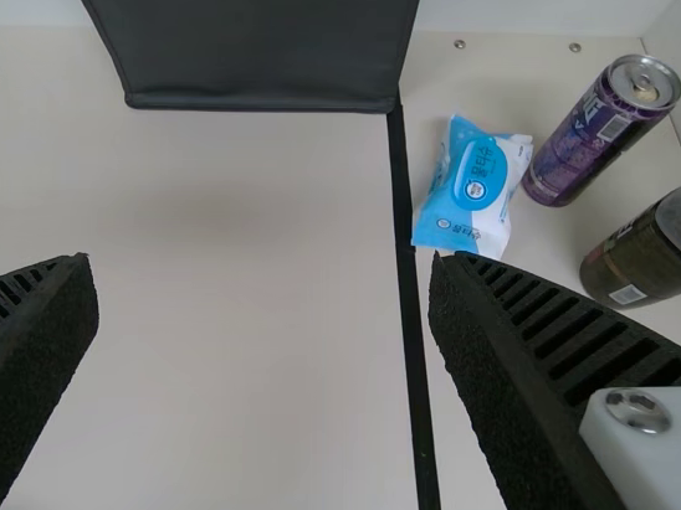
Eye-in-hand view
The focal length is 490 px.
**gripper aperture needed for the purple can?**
Around 5.5 cm

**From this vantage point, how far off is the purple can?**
Around 41.1 cm

